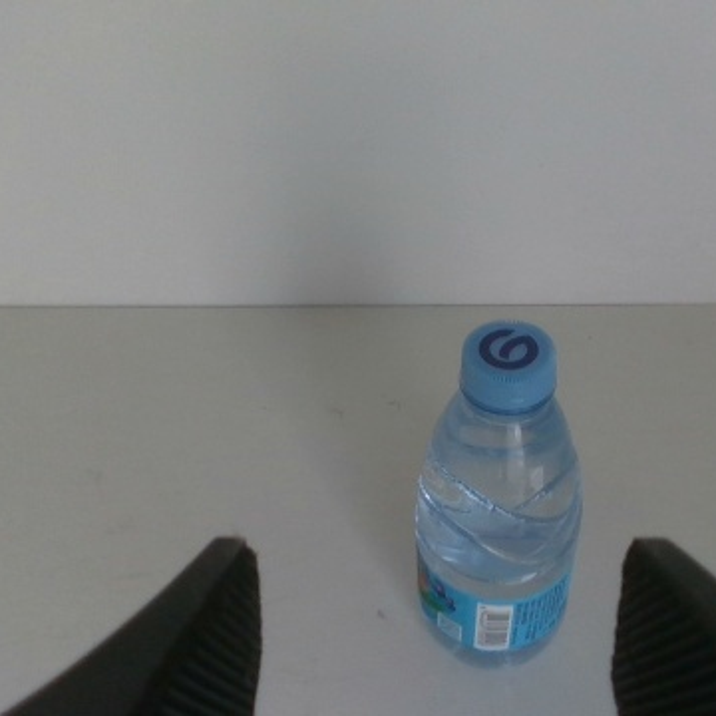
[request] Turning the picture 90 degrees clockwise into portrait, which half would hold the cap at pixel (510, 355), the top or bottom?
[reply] bottom
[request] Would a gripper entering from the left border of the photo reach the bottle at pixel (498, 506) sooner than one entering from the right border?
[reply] no
